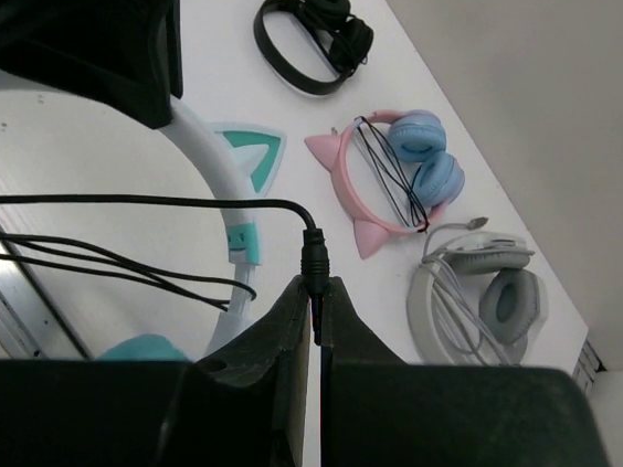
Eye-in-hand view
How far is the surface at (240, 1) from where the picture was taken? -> Approximately 57.4 centimeters.
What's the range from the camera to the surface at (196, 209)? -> Approximately 44.9 centimeters.
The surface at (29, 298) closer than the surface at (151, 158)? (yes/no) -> Yes.
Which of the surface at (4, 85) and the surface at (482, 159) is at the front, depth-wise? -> The surface at (4, 85).
